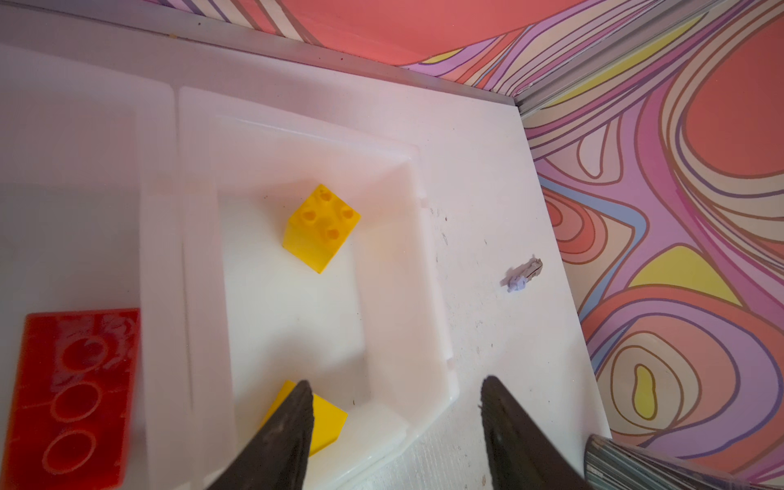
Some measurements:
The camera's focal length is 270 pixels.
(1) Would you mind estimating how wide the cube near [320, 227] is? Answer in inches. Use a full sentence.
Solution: The estimated width of the cube near [320, 227] is 1.3 inches.
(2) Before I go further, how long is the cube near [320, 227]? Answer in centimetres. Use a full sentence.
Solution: Based on the photo, the length of the cube near [320, 227] is estimated at 4.6 centimetres.
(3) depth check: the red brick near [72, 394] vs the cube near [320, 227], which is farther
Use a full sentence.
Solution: As for the red brick near [72, 394] and the cube near [320, 227], the farther away is the cube.
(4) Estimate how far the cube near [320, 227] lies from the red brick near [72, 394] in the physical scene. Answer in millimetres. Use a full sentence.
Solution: The Euclidean distance from the red brick near [72, 394] to the cube near [320, 227] measures 117 millimetres.
